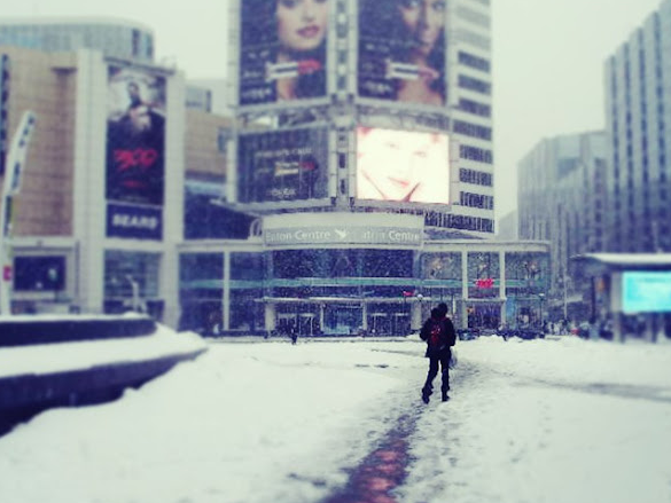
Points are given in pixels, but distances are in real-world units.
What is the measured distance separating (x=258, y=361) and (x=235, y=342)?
2.77 metres

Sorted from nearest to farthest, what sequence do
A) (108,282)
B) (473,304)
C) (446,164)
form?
(473,304), (446,164), (108,282)

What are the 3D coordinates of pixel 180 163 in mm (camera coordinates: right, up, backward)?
(-11173, 6374, -52439)

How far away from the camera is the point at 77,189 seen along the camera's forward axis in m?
61.5

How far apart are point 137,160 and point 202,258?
3596 centimetres

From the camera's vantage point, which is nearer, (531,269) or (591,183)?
(591,183)

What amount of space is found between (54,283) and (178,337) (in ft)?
157

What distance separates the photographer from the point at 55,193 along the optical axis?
63.6 m

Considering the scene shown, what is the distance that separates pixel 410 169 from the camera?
3221 cm

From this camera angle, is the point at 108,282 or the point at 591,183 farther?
the point at 108,282

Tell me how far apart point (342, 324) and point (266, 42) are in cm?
4157

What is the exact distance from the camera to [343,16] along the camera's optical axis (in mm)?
68648

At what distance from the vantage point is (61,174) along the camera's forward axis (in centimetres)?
6312

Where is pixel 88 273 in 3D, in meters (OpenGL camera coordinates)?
(-20.31, -1.80, -59.97)

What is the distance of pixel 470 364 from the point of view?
710 inches

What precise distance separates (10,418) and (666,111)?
783cm

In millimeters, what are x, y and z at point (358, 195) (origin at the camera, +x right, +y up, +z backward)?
(1078, 2639, -34017)

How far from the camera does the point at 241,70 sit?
69.3 m

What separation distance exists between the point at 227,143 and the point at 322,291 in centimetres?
4171

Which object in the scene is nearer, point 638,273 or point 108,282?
point 638,273

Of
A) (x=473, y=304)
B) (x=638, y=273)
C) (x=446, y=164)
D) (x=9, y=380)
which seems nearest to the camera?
(x=638, y=273)

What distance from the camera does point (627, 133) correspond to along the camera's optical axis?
6.51 m

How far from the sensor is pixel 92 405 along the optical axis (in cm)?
1020
